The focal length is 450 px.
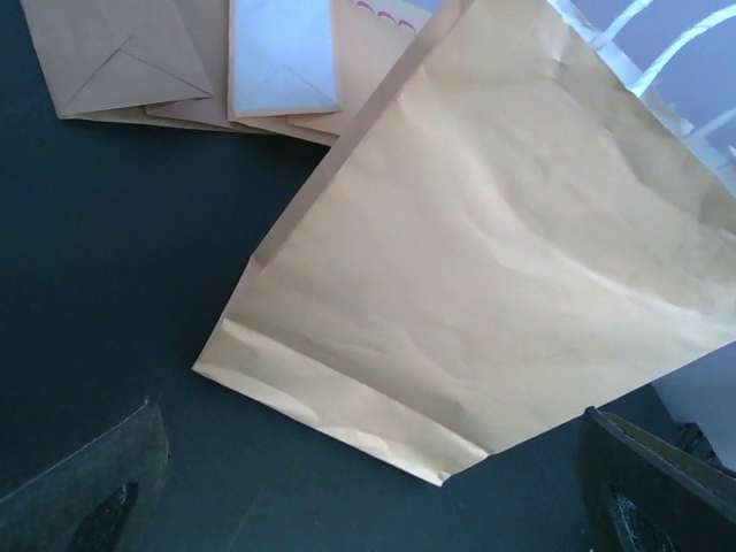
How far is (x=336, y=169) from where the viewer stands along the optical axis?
18.6cm

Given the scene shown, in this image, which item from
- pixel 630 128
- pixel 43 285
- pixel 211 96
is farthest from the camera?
pixel 211 96

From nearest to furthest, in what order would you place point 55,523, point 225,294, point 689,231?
point 55,523 < point 689,231 < point 225,294

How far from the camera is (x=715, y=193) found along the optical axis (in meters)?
0.166

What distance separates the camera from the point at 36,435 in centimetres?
23.7

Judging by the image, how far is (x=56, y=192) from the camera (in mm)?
305

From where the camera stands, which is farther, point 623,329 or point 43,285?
point 43,285

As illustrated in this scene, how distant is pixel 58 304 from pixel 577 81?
299 millimetres

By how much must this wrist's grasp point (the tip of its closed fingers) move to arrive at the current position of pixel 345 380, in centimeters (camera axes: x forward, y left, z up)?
(18.4, 1.6, -2.9)

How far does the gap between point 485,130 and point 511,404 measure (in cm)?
17.4

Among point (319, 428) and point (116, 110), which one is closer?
point (319, 428)

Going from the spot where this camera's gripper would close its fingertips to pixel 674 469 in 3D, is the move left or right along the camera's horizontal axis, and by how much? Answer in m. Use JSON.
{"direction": "right", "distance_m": 0.044}

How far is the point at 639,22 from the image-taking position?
2.110ft

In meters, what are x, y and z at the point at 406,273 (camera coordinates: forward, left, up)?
(0.214, -0.017, 0.003)

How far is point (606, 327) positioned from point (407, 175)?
0.414ft

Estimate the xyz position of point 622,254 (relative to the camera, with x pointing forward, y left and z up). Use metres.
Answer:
(0.191, -0.108, 0.010)

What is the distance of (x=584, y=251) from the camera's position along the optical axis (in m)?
0.193

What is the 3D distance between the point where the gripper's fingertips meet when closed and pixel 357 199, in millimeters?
116

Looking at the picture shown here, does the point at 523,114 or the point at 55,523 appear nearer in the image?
the point at 55,523

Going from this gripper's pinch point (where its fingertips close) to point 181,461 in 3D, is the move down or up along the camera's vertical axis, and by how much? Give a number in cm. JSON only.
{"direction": "down", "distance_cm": 7.7}

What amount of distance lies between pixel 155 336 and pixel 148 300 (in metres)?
0.026

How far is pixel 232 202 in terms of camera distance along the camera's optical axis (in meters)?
0.387

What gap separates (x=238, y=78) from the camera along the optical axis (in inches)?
17.11

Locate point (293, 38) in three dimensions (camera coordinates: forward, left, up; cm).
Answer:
(44.9, 7.6, 24.1)

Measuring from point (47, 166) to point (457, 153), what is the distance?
294mm

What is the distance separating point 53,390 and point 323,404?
6.17 inches

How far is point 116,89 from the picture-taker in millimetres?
352
